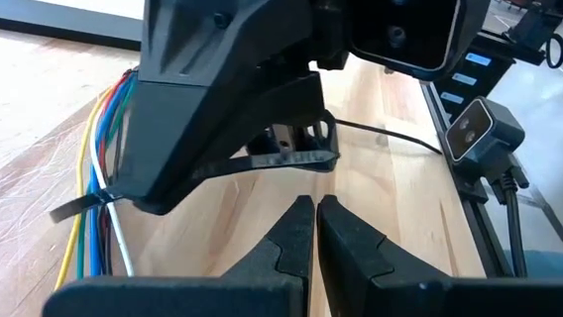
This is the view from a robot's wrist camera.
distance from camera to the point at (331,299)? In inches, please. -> about 3.3 inches
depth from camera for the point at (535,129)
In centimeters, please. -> about 242.9 centimeters
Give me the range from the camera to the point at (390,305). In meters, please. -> about 0.049 meters
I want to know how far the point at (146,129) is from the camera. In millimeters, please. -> about 93 millimeters
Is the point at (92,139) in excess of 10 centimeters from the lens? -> yes
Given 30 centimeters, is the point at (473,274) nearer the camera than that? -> yes
